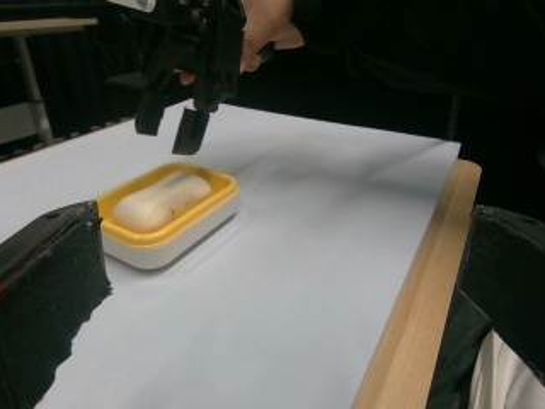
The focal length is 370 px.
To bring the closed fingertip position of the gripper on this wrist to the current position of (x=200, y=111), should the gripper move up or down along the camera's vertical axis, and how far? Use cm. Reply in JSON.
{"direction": "up", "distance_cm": 8.2}

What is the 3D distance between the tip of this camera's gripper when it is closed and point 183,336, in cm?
15.3

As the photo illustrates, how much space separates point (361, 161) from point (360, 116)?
0.372m

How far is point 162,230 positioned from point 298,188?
0.187m

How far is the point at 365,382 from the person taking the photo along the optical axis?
21.3 cm

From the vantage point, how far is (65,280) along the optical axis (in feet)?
0.237

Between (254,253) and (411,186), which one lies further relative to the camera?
(411,186)

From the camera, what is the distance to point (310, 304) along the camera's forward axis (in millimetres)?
261

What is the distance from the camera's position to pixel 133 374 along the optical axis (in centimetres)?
20.6

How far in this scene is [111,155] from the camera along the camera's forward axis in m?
0.492

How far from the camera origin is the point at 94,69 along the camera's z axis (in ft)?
6.024

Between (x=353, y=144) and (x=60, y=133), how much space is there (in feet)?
5.848

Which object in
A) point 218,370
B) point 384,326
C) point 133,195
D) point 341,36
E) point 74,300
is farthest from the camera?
point 341,36

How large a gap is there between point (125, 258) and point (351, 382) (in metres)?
0.181

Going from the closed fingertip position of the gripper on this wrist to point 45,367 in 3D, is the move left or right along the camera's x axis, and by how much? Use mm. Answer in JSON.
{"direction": "left", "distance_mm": 45}

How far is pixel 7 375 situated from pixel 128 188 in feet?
0.977

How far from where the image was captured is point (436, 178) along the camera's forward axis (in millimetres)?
446

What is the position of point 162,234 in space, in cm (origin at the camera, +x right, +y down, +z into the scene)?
(-8.2, 2.2, 27.0)

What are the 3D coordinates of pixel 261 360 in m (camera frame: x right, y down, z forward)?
(-0.007, 0.093, 0.219)

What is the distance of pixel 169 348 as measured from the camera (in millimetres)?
223

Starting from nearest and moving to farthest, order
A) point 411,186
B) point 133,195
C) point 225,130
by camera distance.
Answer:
point 133,195, point 411,186, point 225,130

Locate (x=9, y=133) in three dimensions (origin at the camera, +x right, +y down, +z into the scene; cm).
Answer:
(-106.3, -28.6, 140.6)

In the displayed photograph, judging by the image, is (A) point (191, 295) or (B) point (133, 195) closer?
(A) point (191, 295)

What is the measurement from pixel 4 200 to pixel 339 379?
0.386 m

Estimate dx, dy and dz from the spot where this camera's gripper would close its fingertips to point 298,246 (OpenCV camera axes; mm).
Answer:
(20, 30, 209)

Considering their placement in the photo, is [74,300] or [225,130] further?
[225,130]

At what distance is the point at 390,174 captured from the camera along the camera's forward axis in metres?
0.455
